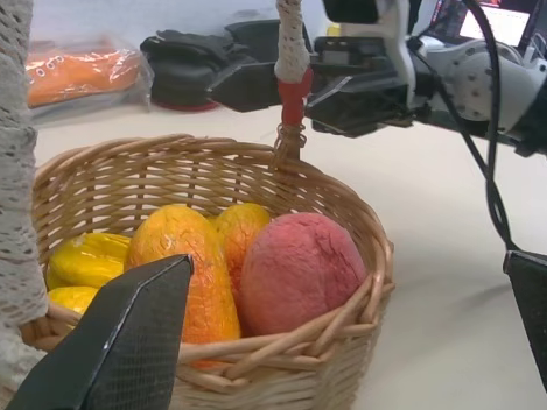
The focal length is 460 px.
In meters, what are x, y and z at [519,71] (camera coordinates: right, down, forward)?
(0.164, -0.090, 0.304)

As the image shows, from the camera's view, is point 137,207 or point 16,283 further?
point 137,207

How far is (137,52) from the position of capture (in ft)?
2.175

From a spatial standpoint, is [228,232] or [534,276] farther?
[228,232]

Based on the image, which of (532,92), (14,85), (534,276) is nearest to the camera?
(534,276)

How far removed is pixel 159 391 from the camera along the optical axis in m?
0.078

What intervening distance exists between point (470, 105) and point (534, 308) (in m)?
0.264

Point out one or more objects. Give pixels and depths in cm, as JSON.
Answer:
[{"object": "peach", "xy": [297, 269], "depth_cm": 19.8}]

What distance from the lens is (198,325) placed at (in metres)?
0.190

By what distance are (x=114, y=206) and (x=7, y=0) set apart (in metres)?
0.196

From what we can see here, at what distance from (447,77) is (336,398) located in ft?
0.760

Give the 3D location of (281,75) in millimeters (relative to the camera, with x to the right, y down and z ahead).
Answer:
(5, -74, 269)

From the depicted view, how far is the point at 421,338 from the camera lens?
0.297m

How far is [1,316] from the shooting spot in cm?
13.6

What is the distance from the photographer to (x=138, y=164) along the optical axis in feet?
0.993

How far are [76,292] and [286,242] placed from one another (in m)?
0.112

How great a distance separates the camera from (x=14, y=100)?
0.121 meters

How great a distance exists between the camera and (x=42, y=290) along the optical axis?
0.142 metres
